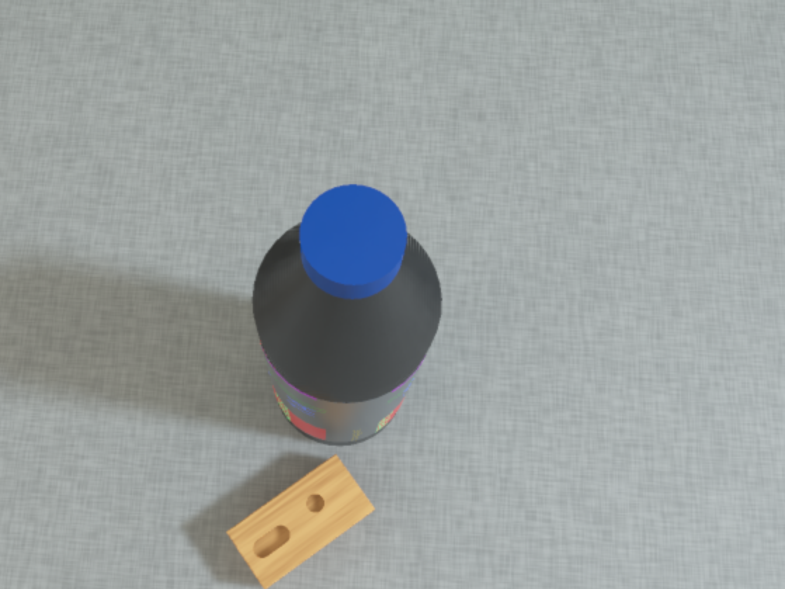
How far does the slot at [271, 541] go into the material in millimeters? 6
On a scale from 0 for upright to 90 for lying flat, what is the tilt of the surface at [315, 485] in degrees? 89
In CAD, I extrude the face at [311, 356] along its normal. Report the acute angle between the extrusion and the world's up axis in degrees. 63
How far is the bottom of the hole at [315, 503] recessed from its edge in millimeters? 5
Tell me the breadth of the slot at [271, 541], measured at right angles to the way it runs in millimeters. 9
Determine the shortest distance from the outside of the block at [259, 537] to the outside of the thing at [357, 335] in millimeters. 7
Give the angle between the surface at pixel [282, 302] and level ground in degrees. 64
